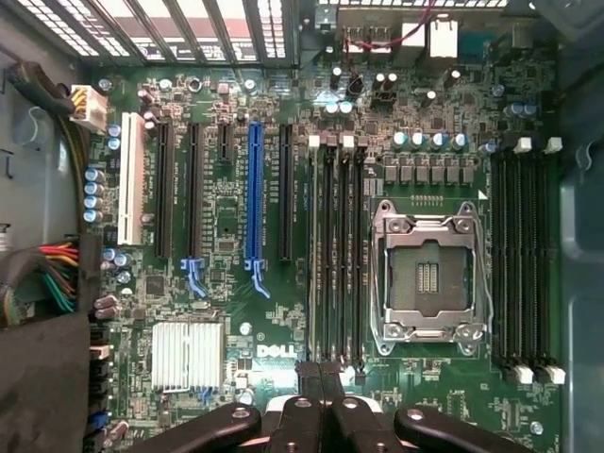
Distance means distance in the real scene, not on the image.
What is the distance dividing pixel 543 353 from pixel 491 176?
123 millimetres

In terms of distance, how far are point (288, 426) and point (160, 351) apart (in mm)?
179

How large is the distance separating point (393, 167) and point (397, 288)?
0.264ft

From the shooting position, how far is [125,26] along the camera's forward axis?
0.695 feet

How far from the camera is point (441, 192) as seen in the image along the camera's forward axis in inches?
9.93

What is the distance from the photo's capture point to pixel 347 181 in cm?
25.1

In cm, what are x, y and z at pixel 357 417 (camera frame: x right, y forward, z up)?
(1.4, 9.1, -4.6)

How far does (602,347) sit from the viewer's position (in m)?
0.217

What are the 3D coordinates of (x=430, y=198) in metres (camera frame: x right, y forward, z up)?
(0.088, 0.252, 0.022)

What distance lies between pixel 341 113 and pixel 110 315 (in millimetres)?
205

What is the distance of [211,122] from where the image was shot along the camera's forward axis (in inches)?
10.02

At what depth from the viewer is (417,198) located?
0.827 feet

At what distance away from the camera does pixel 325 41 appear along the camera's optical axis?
249 millimetres

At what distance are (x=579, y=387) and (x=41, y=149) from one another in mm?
364

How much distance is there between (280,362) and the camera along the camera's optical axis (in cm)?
24.8

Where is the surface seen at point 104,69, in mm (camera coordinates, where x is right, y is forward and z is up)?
(-137, 256, 112)

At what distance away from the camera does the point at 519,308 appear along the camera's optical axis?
24.6 centimetres

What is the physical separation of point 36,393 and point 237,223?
0.141 meters
